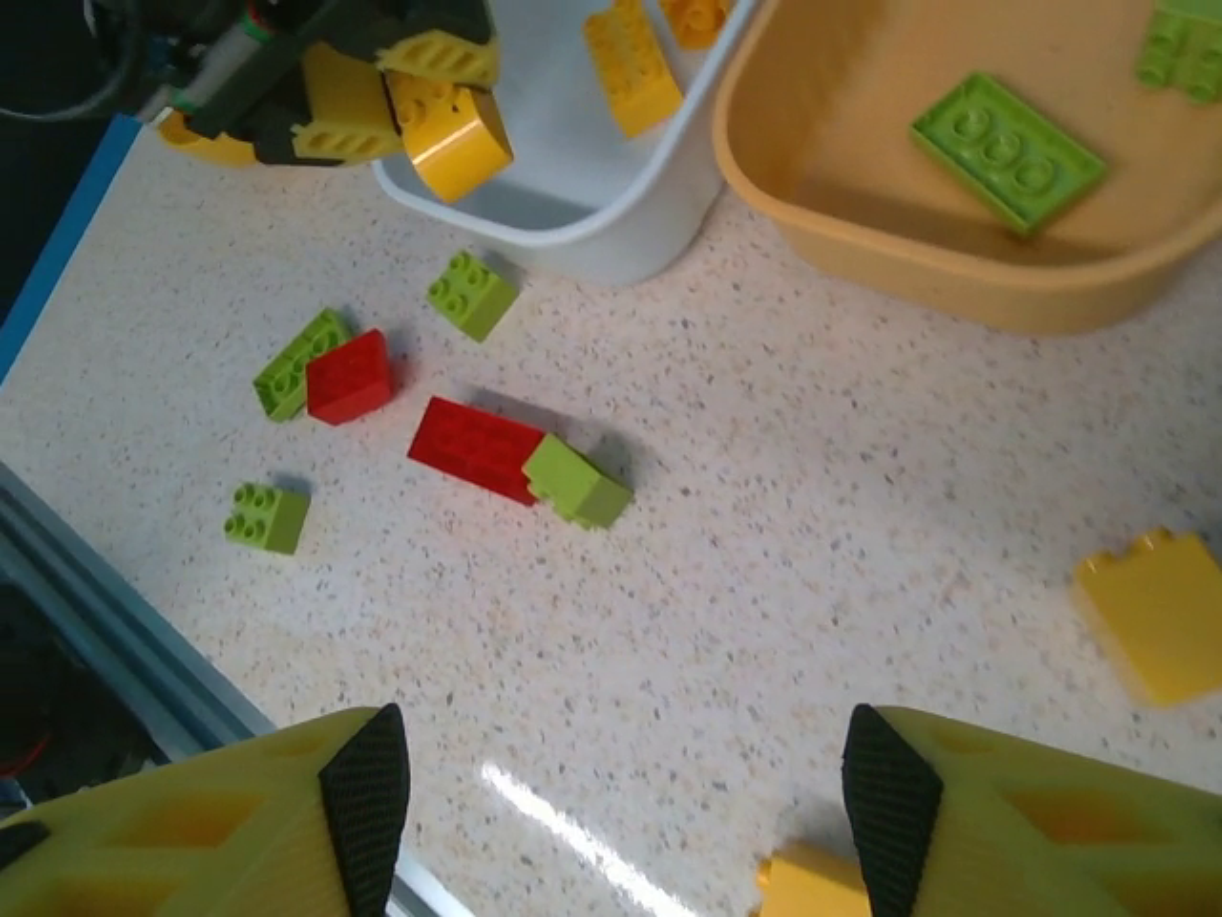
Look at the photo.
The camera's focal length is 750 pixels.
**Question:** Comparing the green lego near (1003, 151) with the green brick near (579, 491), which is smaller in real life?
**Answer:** The green brick.

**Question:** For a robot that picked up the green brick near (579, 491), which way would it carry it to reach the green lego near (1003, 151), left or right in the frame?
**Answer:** Right.

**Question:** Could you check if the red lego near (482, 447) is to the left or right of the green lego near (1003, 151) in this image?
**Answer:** Left.

